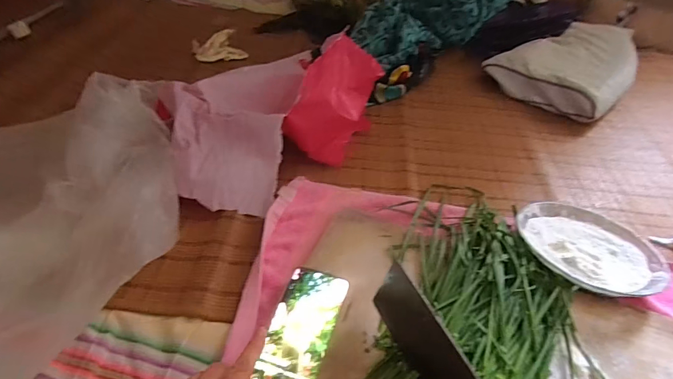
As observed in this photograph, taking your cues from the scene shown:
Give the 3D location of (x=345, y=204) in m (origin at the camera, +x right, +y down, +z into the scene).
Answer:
(0.014, 0.024, 0.607)

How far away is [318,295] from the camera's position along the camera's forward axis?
468 mm

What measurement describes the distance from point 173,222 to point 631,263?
0.607 metres

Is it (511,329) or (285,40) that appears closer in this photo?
(511,329)

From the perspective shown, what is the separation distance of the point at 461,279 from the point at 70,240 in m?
0.474

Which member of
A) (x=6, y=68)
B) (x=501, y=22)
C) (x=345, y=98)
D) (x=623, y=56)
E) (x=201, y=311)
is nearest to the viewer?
(x=201, y=311)

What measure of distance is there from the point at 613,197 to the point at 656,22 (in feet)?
2.749

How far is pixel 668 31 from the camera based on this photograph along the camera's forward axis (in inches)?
44.63

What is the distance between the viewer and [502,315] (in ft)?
1.390

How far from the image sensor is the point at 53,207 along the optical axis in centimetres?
49.4

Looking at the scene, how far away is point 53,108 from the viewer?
78.9cm

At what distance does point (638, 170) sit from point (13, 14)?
1.378m

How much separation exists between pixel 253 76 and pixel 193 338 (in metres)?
0.458

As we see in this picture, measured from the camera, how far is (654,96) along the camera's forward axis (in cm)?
90.0

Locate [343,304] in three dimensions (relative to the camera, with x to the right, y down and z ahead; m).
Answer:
(0.008, 0.139, 0.469)

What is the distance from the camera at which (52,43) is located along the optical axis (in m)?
0.899

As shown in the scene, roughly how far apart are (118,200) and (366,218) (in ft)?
1.079

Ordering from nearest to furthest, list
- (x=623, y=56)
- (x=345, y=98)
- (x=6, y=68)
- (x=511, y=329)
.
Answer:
1. (x=511, y=329)
2. (x=345, y=98)
3. (x=6, y=68)
4. (x=623, y=56)

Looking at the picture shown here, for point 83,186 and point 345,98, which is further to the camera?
point 345,98

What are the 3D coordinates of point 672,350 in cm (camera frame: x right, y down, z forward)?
(37.7, 18.0, 43.5)

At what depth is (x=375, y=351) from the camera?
0.430m

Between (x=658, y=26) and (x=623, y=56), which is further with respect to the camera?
(x=658, y=26)

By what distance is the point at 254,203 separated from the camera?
1.961 feet
